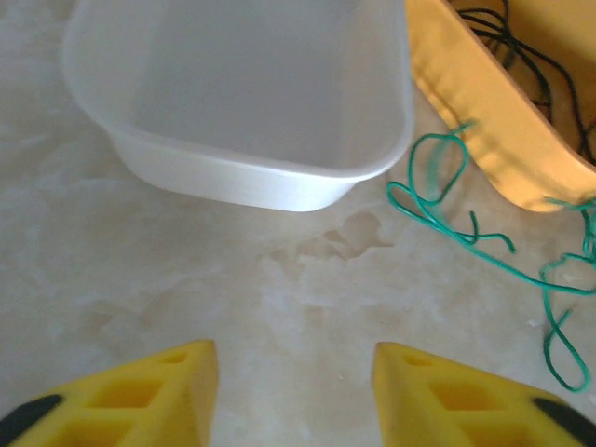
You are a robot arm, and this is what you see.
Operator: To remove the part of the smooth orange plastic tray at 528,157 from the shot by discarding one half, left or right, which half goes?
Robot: right
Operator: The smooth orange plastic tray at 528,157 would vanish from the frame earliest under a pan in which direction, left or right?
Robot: left
